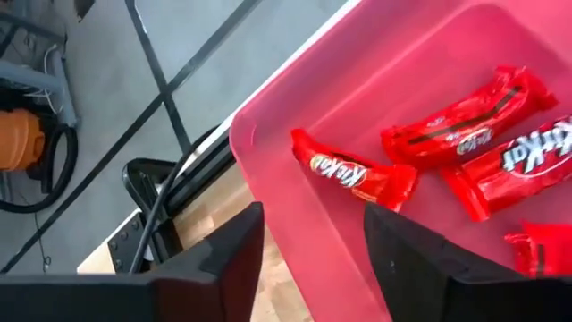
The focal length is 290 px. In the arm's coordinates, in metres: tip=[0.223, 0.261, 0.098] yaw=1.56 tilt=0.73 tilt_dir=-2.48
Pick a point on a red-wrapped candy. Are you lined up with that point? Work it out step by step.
Red-wrapped candy: at (382, 183)
Spot straight below the gripper: (376, 217)
Error right in the picture ~ 0.011 m
Error up in the picture ~ 0.019 m
Picture right, in the arm's axes = (cos(yaw), sin(yaw)) = (cos(1.56), sin(1.56)) = (0.011, 1.000)
Picture up, in the arm's axes = (-sin(yaw), cos(yaw)) = (-1.000, 0.011)
Move = error right * picture right + error up * picture up = 0.011 * (0.011, 1.000) + 0.019 * (-1.000, 0.011) = (-0.019, 0.011) m
New position = tip + move = (0.223, 0.261) + (-0.019, 0.011) = (0.204, 0.272) m
Distance to move = sqrt((-0.019)**2 + 0.011**2) = 0.022 m
Lined up (within 0.02 m)? 0.022 >= 0.02, so no
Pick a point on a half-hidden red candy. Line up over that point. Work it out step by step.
Half-hidden red candy: at (527, 165)
Spot straight below the gripper: (376, 217)
Error right in the picture ~ 0.082 m
Error up in the picture ~ 0.025 m
Picture right, in the arm's axes = (cos(yaw), sin(yaw)) = (cos(1.56), sin(1.56)) = (0.011, 1.000)
Picture up, in the arm's axes = (-sin(yaw), cos(yaw)) = (-1.000, 0.011)
Move = error right * picture right + error up * picture up = 0.082 * (0.011, 1.000) + 0.025 * (-1.000, 0.011) = (-0.024, 0.082) m
New position = tip + move = (0.223, 0.261) + (-0.024, 0.082) = (0.199, 0.343) m
Distance to move = sqrt((-0.024)**2 + 0.082**2) = 0.085 m
Lined up before the move (within 0.02 m)? 0.085 >= 0.02, so no
